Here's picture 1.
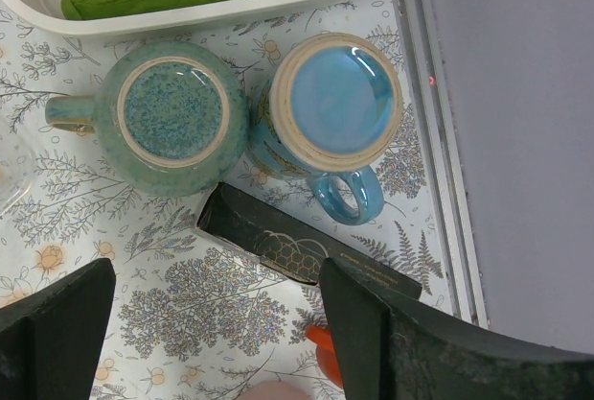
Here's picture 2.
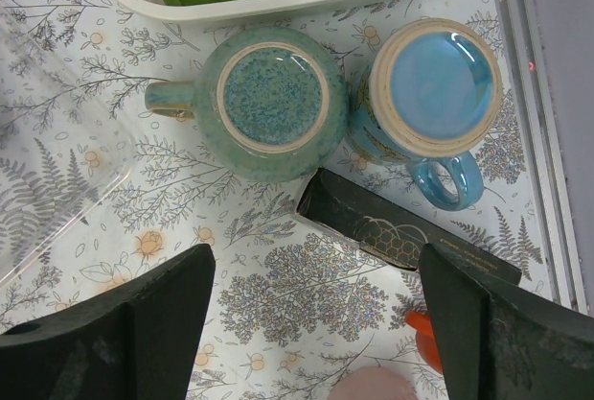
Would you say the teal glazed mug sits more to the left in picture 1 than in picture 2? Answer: yes
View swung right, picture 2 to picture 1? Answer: yes
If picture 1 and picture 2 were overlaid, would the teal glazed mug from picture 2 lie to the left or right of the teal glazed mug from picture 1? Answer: right
